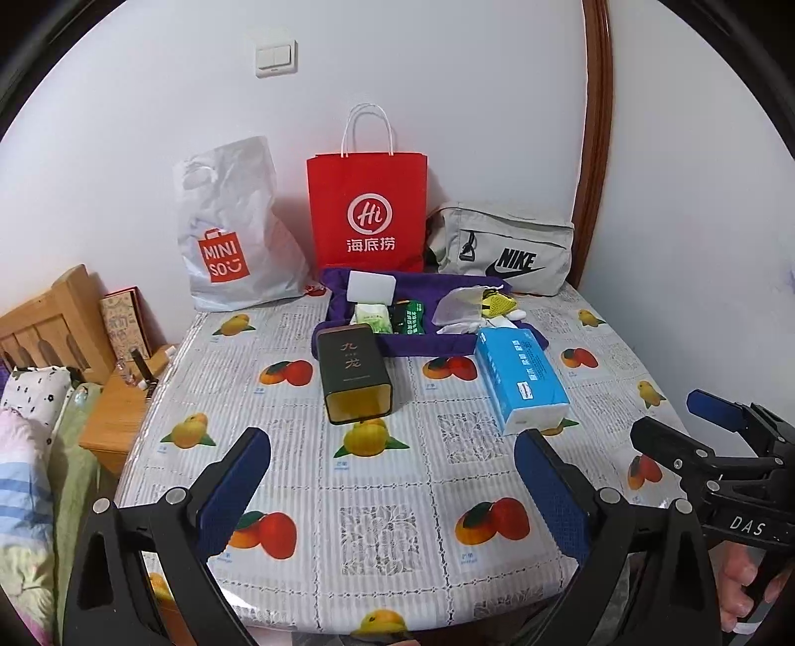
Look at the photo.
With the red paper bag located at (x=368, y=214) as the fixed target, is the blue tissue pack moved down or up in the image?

up

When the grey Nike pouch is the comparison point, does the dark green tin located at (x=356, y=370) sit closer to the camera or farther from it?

closer

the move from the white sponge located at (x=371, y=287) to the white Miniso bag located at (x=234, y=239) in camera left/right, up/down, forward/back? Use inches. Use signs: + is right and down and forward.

-9.1, -3.1, -3.4

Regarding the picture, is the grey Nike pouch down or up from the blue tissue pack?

up

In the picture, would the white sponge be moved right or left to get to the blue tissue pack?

right

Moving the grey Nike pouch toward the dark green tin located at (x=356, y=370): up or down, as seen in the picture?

down

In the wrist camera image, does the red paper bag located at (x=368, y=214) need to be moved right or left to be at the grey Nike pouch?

right

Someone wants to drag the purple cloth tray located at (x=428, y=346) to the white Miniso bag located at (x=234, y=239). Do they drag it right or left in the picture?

left

